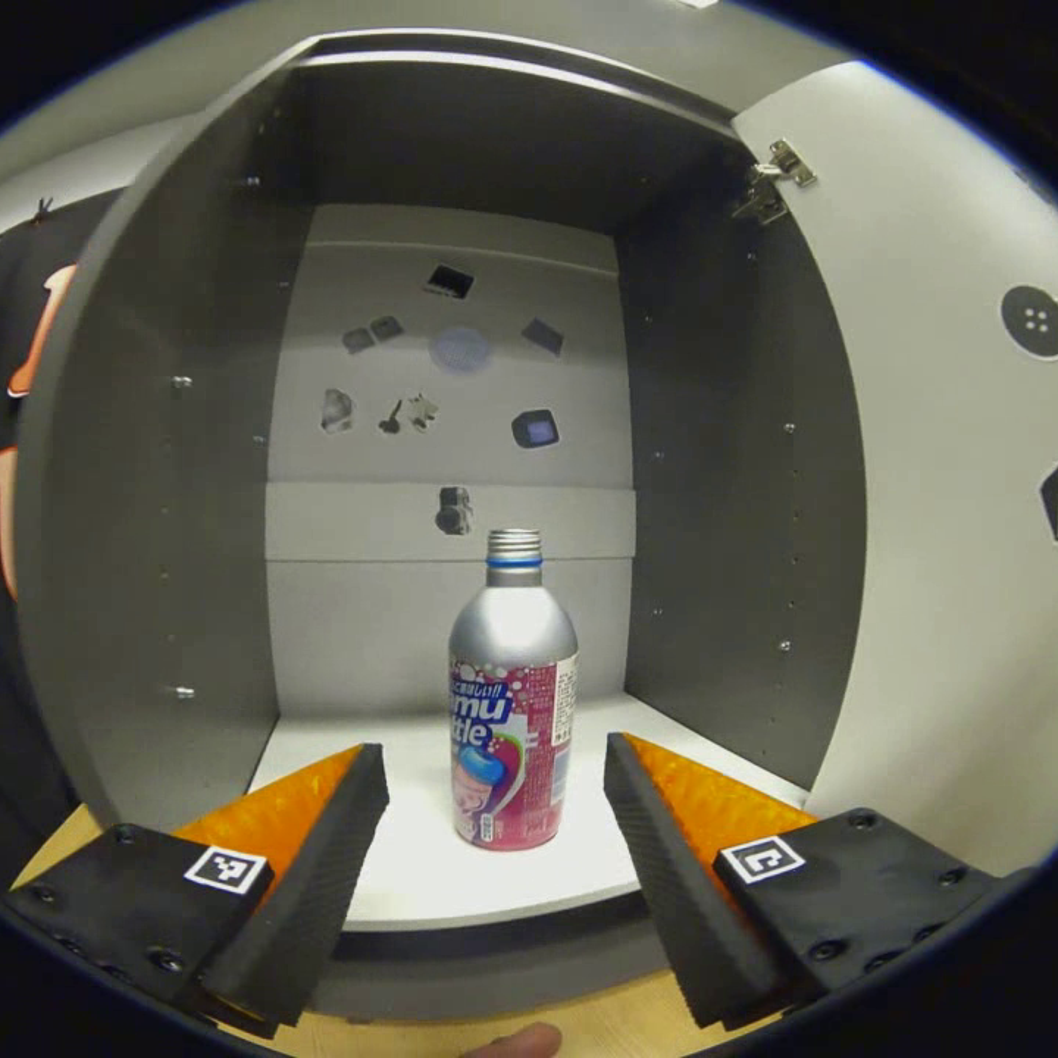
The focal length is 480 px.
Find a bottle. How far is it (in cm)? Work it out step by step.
Position in the image: (510, 637)
Edges: (450, 689), (575, 689)
Span in the image = 575 - 450 = 125 px
True span: about 5.7 cm
Distance = focal length * true span / span in the image = 480 * 5.7 / 125 = 21.9 cm
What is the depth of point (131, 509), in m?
0.152
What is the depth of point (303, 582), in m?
0.405
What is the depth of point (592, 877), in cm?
17.7
